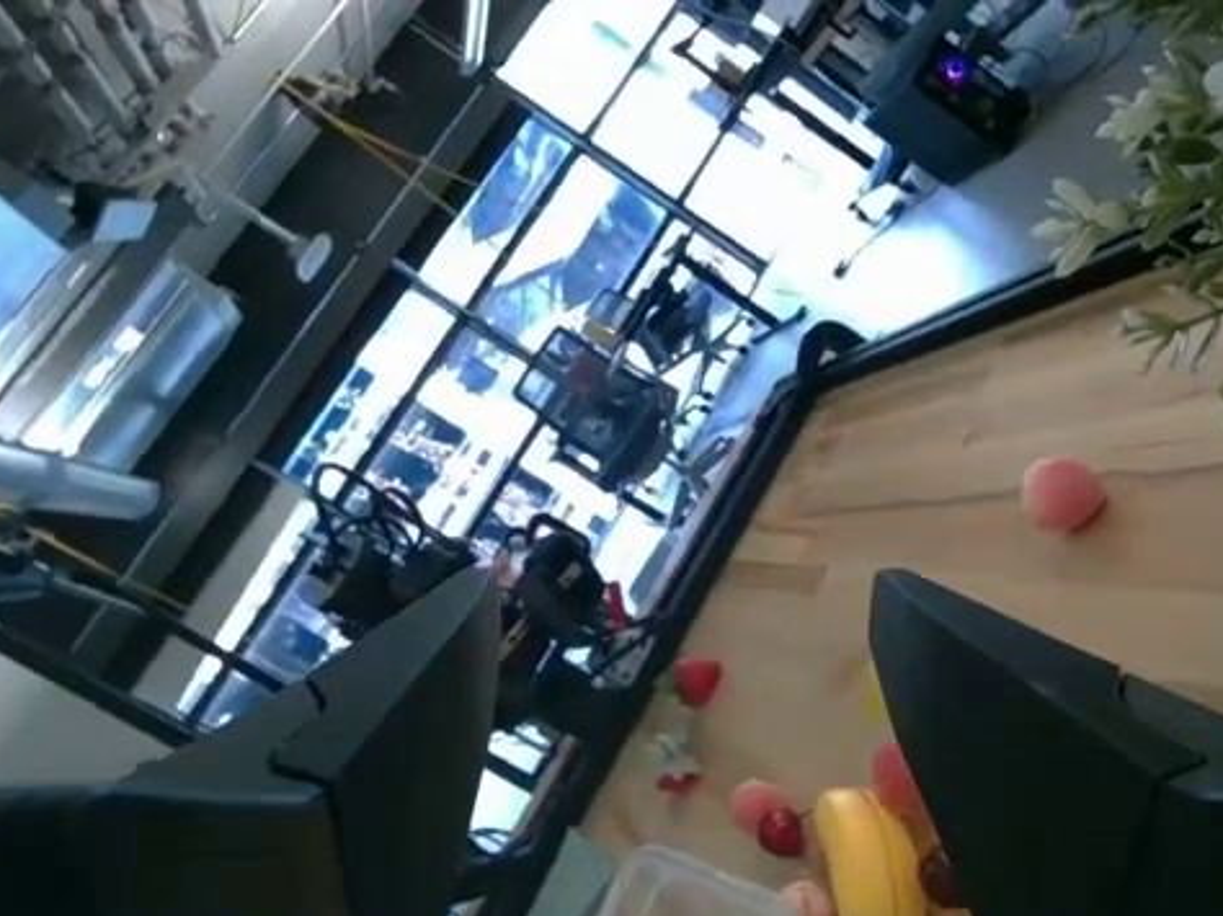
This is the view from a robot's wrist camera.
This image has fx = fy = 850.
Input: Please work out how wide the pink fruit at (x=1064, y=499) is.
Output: ~31 millimetres
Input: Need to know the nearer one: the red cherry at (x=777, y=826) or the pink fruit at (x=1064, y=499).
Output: the pink fruit
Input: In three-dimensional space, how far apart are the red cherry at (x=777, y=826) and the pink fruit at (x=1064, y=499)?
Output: ~211 millimetres
